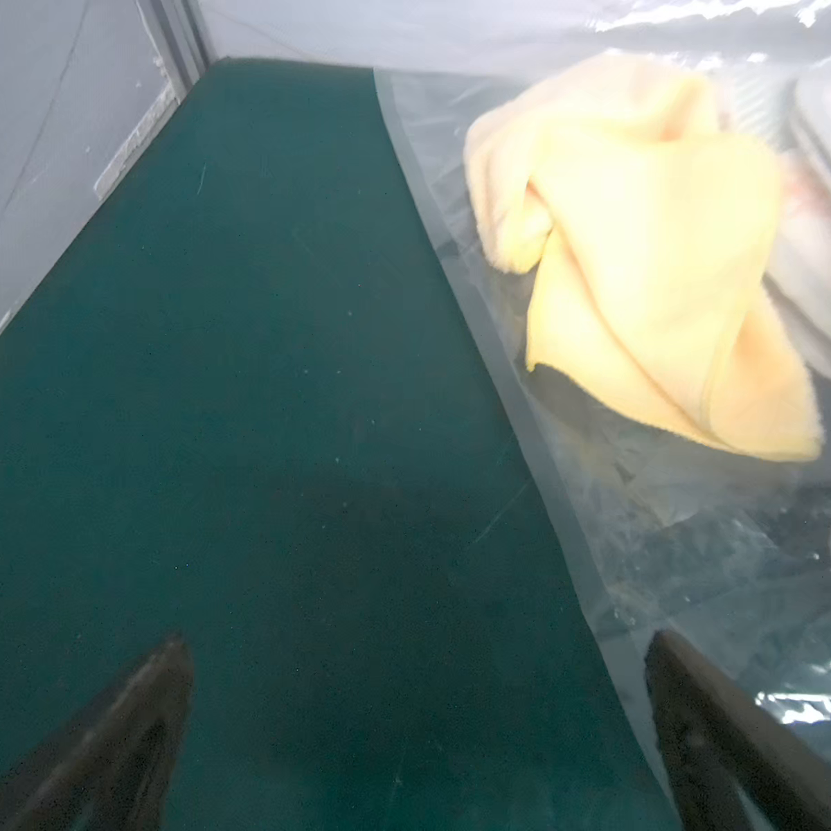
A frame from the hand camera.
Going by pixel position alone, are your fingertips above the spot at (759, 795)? yes
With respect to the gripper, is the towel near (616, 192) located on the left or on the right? right
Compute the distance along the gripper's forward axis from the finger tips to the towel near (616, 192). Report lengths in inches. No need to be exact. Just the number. 6
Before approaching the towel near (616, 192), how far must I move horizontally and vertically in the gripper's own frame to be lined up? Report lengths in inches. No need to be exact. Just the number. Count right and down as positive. [3, -3]
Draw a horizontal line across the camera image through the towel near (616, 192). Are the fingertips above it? no
